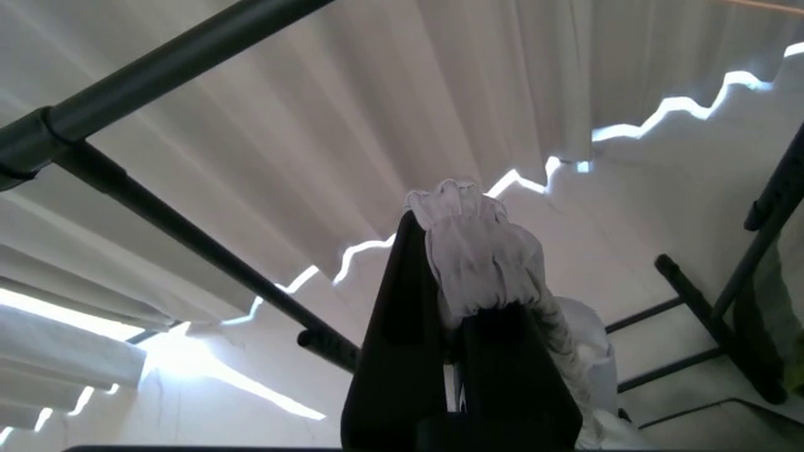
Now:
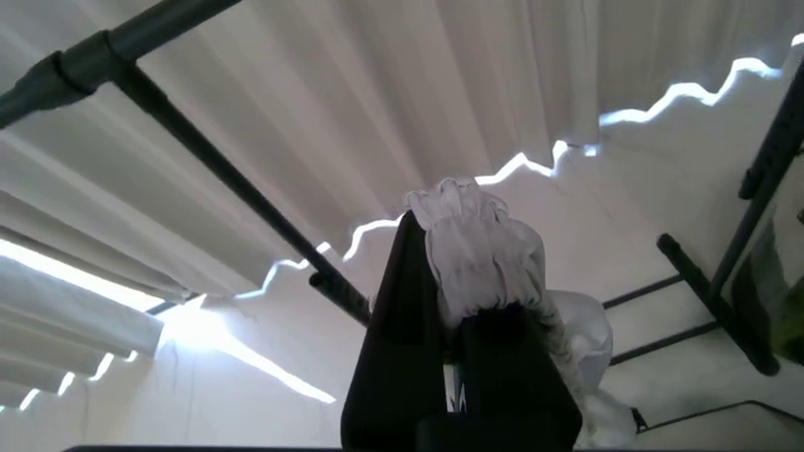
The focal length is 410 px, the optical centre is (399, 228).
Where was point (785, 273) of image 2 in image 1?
[793, 305]
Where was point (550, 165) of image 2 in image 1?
[543, 182]
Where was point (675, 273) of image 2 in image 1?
[674, 295]
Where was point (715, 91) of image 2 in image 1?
[708, 105]
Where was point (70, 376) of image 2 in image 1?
[48, 411]
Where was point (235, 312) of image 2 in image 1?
[221, 338]
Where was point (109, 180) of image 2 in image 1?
[83, 212]
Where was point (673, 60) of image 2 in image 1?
[666, 74]
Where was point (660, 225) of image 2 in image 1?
[658, 246]
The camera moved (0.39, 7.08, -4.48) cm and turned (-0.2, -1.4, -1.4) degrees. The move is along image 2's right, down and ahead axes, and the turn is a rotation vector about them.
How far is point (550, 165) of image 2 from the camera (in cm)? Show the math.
Same point in image 1: (543, 182)
Lens distortion: small
Without the rotation = (543, 182) rotated by (0.2, 1.4, 1.4) degrees = (556, 184)
Disparity in y = 184 − 165 = 19 px
Pixels from centre = 184 − 228 = -44 px
Depth = (focal length × move down − pixels from centre × move ahead) / disparity = (410 × 7.08 − (-44) × (-4.48)) / 19 = (2902.8 − 197.12) / 19 = 2705.68 / 19 = 142.4 cm
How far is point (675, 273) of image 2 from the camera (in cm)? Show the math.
Same point in image 1: (674, 295)
Lens distortion: small
Without the rotation = (674, 295) rotated by (0.2, 1.4, 1.4) degrees = (687, 302)
Disparity in y = 302 − 273 = 29 px
Pixels from centre = 302 − 228 = 74 px
Depth = (focal length × move down − pixels from centre × move ahead) / disparity = (410 × 7.08 − 74 × (-4.48)) / 29 = (2902.8 − (-331.52)) / 29 = 3234.32 / 29 = 111.5 cm
